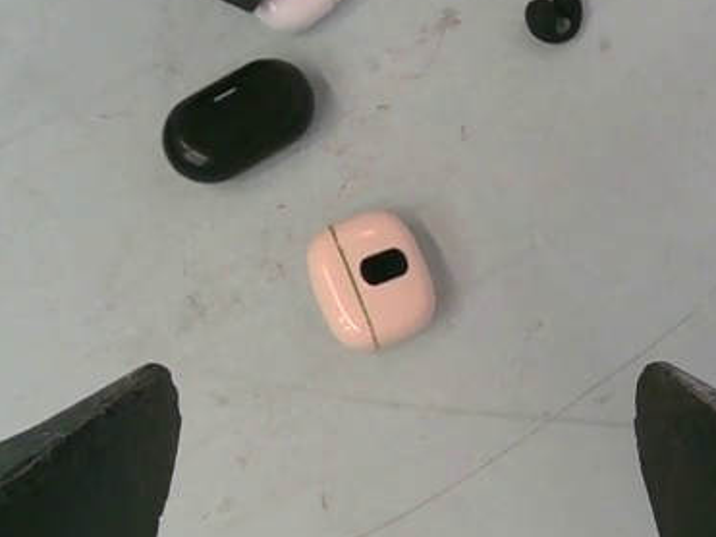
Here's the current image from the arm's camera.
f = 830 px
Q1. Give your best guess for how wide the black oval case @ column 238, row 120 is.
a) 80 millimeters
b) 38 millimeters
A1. b) 38 millimeters

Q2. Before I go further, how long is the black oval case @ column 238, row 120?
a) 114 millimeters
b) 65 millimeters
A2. b) 65 millimeters

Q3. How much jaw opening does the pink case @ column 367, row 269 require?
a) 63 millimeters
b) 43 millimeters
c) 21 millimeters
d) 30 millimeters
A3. b) 43 millimeters

